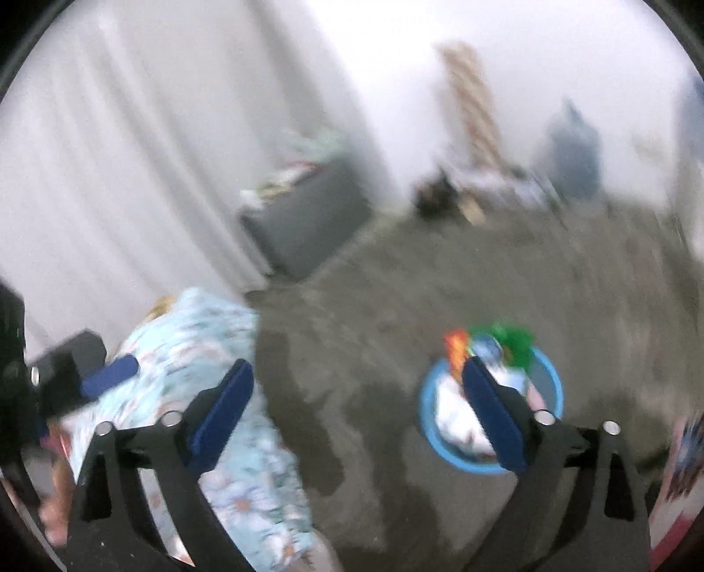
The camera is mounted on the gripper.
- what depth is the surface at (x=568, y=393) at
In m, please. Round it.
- 0.45 m
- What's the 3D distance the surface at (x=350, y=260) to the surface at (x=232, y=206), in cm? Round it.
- 65 cm
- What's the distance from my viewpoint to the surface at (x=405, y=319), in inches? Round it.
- 33 in
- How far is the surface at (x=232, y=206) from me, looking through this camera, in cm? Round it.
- 118 cm
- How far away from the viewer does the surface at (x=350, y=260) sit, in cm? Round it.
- 123 cm
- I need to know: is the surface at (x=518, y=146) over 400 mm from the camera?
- yes
